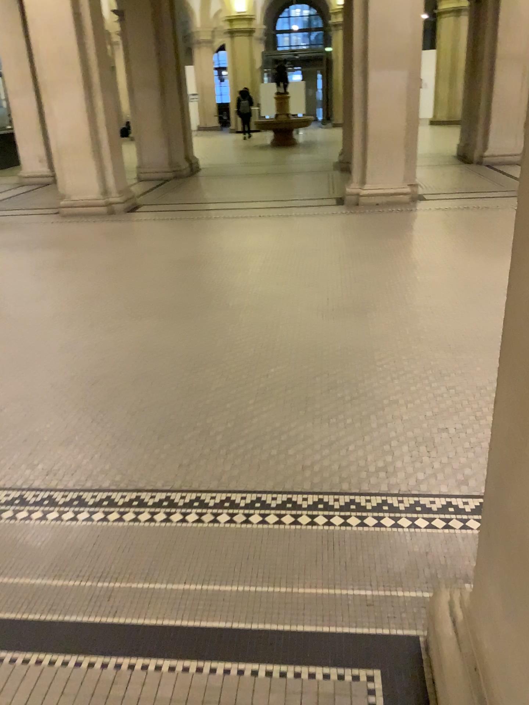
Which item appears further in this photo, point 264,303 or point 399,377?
point 264,303

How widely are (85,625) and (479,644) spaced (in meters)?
1.18

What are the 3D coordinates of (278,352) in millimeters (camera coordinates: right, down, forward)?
(94, 49, 3701)

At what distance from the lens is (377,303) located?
441 cm

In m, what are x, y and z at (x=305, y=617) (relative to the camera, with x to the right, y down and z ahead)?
(0.13, 0.84, 1.82)

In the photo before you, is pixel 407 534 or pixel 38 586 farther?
pixel 407 534

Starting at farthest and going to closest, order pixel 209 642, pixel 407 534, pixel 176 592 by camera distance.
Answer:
1. pixel 407 534
2. pixel 176 592
3. pixel 209 642

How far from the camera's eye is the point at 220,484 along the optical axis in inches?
97.0

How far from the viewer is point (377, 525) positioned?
85.9 inches

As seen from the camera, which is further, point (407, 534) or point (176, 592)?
point (407, 534)

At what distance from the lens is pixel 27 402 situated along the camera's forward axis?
3.24 meters

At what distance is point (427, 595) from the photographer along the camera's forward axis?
1790 millimetres

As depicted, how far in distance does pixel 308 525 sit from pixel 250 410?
938mm

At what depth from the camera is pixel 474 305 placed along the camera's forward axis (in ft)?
14.0

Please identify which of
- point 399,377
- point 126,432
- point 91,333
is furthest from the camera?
point 91,333

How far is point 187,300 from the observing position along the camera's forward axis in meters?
4.70

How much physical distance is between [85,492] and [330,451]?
3.53 ft

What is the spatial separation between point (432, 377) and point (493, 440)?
1.91m

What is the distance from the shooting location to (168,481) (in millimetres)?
2504

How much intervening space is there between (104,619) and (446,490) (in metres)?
1.35

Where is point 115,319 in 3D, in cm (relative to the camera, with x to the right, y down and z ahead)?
(-111, -19, 441)

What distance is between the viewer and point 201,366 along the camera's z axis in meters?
3.58

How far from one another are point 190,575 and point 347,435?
3.51 feet
